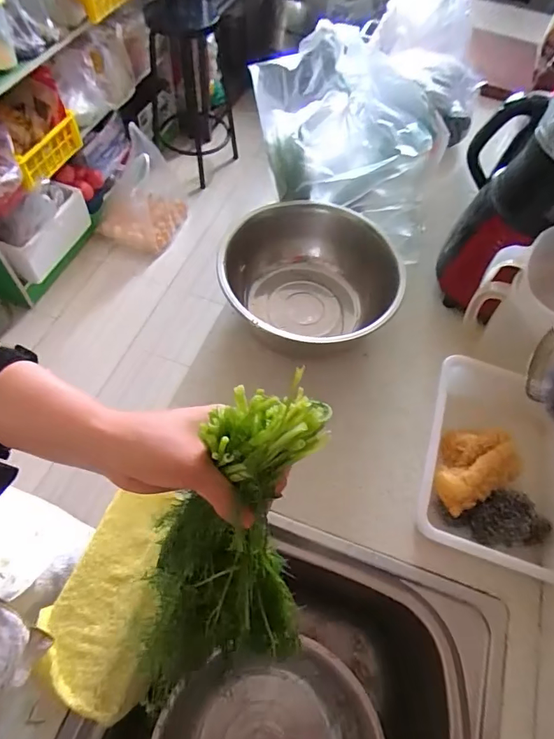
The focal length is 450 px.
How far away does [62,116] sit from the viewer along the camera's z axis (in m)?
1.381

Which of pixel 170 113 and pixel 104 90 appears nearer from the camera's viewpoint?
pixel 104 90

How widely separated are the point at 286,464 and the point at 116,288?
1565 millimetres

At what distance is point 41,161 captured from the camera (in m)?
1.368

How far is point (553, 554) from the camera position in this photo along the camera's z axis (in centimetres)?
53.5

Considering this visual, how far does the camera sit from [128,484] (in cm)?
32.5

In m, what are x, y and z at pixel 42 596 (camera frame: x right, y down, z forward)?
(-0.276, 0.268, 0.528)

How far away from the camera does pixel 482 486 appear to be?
1.822 feet

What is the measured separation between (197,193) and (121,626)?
178.9 cm

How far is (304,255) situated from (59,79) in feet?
4.046

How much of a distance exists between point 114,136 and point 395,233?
4.522ft

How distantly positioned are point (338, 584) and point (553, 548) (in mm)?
346

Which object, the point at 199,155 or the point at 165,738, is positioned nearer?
the point at 165,738

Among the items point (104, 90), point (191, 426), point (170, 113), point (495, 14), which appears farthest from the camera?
point (170, 113)

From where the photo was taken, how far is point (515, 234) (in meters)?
0.626

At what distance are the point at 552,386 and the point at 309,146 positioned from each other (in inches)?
18.97

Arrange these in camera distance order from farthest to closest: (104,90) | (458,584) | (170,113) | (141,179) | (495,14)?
(170,113)
(141,179)
(104,90)
(495,14)
(458,584)

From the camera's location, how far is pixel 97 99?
149.7 centimetres

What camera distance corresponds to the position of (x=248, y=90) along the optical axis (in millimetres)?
1951

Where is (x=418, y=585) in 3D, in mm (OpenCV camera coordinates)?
(171, 262, 545)

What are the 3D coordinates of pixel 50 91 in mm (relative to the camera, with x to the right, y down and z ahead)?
(-680, -834, 1355)

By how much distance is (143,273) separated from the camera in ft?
5.580

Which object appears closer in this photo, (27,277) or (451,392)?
(451,392)
